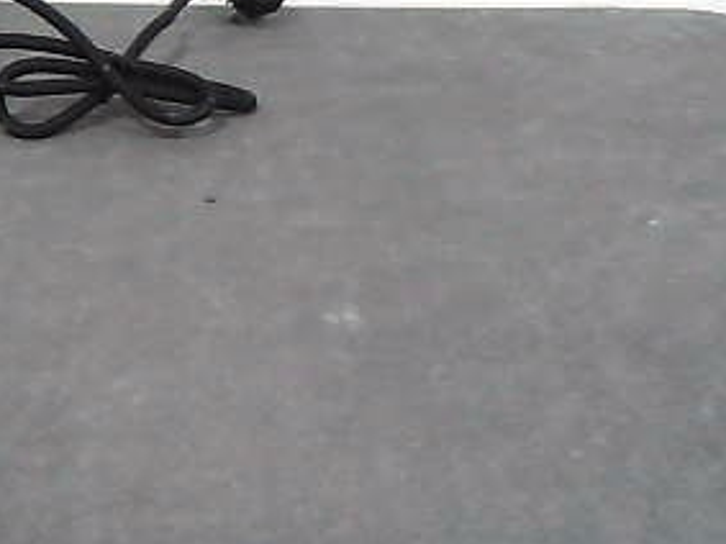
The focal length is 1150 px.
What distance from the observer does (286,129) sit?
0.572m

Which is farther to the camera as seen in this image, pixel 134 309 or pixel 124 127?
pixel 124 127

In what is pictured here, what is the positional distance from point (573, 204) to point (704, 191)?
65mm

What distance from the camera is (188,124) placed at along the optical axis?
54.9 centimetres

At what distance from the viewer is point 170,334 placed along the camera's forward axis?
0.394 meters

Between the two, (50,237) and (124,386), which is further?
(50,237)

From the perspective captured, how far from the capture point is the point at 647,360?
40.6 cm

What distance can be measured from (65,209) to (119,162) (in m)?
0.055

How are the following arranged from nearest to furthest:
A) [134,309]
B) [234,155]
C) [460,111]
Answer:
[134,309]
[234,155]
[460,111]

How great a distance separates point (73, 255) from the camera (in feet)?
1.442

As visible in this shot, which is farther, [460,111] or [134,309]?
[460,111]

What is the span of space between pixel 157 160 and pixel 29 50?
0.127 metres

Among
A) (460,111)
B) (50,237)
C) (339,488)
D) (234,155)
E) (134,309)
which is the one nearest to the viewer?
(339,488)

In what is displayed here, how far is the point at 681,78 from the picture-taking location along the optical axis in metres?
0.681

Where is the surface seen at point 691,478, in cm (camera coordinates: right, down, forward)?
(9.7, 6.2, 34.9)

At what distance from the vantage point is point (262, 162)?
0.534 metres

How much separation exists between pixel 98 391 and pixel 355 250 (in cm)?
13.8

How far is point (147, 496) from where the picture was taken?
31.7 cm

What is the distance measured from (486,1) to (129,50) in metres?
0.263

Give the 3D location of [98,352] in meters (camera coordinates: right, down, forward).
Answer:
(-0.088, 0.027, 0.380)

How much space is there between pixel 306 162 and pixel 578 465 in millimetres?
235

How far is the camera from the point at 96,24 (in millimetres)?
697

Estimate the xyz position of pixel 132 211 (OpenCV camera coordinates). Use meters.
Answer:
(-0.096, -0.025, 0.476)
